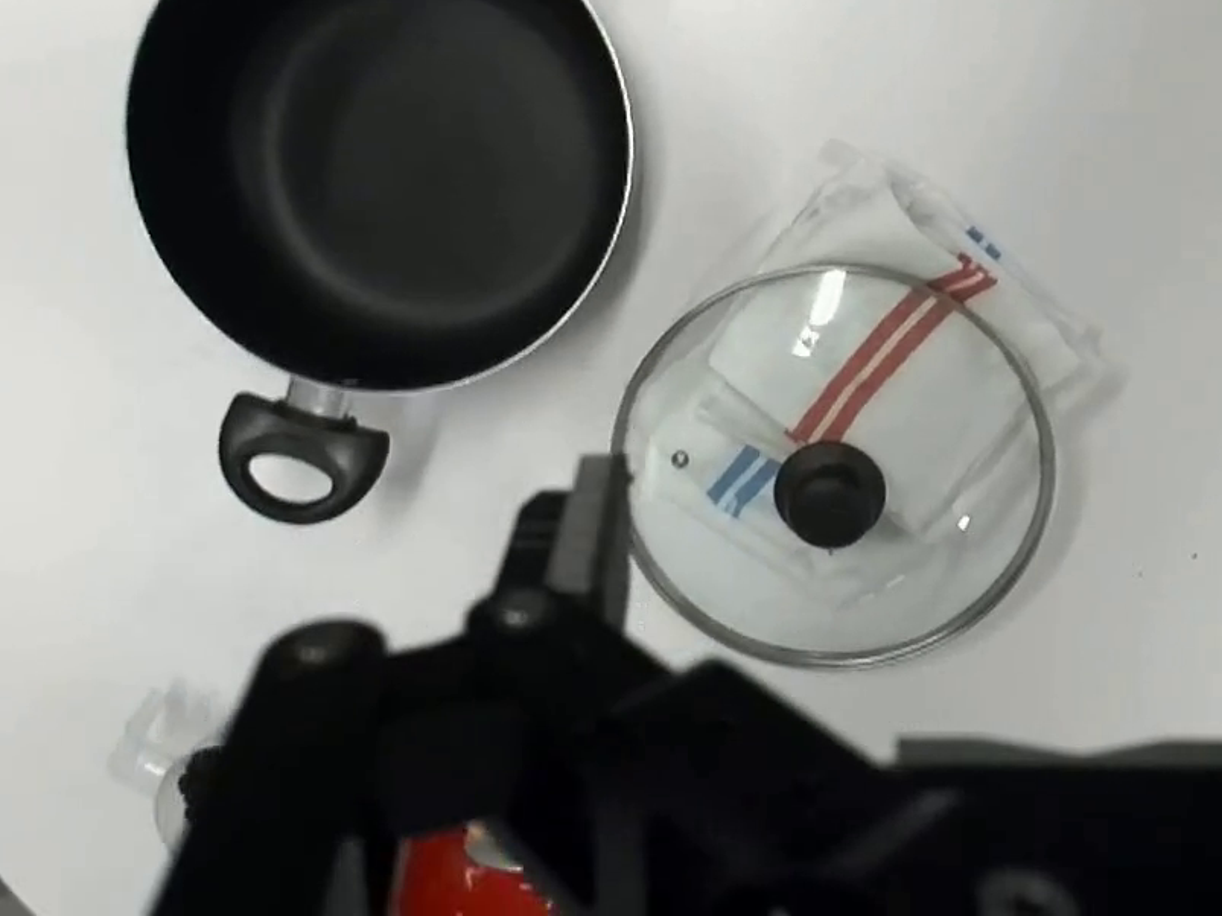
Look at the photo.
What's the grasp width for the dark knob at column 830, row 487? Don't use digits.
Six centimetres
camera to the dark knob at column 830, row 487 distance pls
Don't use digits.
Fifty-seven centimetres
